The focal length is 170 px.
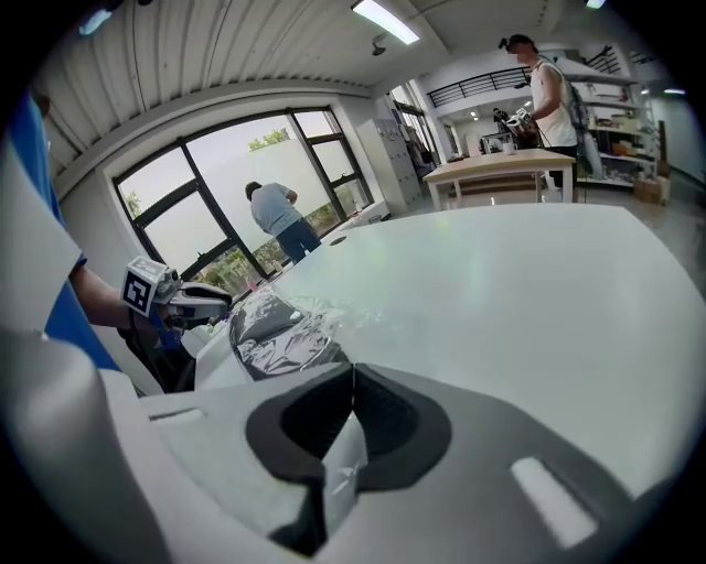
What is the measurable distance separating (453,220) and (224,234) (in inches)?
90.39

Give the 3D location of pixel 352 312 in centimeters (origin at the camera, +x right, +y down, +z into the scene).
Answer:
(-0.2, 3.9, 20.9)

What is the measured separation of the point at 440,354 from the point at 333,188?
3.047 meters

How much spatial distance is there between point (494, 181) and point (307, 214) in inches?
134.12

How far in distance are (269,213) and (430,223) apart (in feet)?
5.898

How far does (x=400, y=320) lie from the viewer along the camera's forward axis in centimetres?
16.5

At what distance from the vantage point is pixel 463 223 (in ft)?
0.861

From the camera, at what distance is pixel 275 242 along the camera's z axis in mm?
2133

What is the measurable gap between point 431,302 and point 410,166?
12.501 feet

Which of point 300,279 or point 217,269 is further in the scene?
point 217,269

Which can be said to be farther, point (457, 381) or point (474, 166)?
point (474, 166)

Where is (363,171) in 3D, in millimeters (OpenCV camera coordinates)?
(178, -2176, 2912)

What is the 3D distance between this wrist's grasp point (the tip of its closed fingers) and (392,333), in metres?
0.068

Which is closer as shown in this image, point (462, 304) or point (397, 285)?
point (462, 304)

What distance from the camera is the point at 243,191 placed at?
1745 millimetres

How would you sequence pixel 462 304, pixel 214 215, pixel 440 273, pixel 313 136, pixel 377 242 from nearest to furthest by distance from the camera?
1. pixel 462 304
2. pixel 440 273
3. pixel 377 242
4. pixel 214 215
5. pixel 313 136

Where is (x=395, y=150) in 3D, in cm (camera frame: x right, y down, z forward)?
(75.8, -243.1, 255.1)

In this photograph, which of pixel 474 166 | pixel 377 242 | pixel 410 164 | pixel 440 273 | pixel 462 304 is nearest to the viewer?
pixel 462 304

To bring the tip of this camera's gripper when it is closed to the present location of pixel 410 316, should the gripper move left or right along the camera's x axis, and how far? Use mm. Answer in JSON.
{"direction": "right", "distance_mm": 65}

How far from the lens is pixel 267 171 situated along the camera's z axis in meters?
1.918

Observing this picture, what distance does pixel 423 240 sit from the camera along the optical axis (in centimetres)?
27.5

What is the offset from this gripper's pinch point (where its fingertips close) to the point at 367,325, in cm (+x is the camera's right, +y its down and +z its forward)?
(2.2, -0.5, 7.3)

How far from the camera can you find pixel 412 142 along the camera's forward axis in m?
3.057

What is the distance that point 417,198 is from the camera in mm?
3160

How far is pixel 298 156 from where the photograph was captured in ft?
7.154

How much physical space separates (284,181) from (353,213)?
4.429 feet
